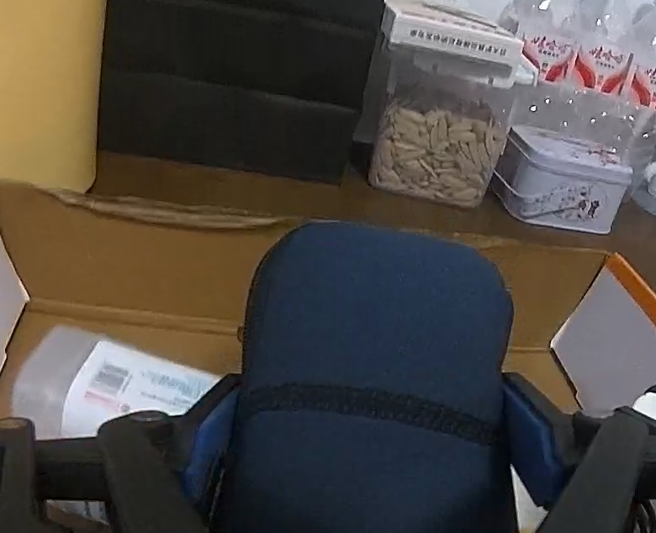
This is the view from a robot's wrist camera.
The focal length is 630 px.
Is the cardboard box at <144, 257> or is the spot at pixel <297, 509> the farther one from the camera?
The cardboard box at <144, 257>.
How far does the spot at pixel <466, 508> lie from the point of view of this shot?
11 cm.
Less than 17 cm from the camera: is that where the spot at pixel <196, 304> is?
No.
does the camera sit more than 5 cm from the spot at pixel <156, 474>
Yes.
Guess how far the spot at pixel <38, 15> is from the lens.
30 cm.
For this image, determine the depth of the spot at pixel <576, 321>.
33 cm.
